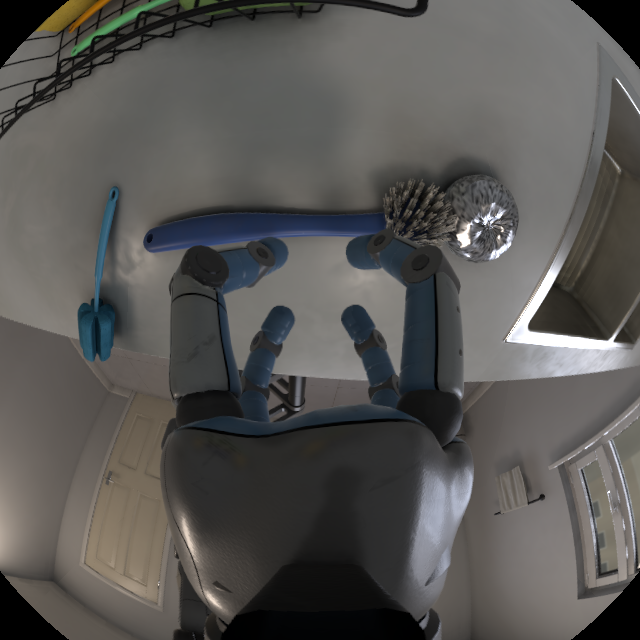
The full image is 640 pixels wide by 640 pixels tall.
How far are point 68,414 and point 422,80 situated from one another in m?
2.903

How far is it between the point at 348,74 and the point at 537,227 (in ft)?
0.703

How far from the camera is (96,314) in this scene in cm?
21.0

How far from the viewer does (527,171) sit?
12.9 cm

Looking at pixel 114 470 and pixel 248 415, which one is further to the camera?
pixel 114 470

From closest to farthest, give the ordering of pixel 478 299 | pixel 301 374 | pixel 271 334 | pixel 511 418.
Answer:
pixel 271 334 < pixel 478 299 < pixel 301 374 < pixel 511 418

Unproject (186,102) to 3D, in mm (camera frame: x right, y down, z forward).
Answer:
(-98, -159, 109)

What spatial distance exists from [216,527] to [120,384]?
9.889 feet

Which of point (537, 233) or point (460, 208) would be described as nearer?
point (460, 208)

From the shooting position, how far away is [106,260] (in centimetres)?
19.5

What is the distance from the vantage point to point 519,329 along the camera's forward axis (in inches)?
9.71

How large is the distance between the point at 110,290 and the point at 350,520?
1.094ft

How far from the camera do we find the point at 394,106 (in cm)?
11.7

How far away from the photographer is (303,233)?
0.561ft

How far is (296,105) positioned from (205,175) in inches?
3.36

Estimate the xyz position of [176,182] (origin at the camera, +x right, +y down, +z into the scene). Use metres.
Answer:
(-0.116, -0.111, 0.152)

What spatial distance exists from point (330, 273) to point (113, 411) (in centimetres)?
289.2

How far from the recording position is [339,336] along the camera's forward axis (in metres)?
0.261

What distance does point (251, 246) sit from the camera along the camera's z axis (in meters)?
0.087

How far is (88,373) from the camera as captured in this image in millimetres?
1652

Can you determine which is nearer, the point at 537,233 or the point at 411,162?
the point at 411,162

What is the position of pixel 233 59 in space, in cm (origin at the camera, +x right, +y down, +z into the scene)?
(-5.9, -17.8, 9.1)

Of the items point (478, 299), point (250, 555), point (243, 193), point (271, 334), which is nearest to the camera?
point (250, 555)
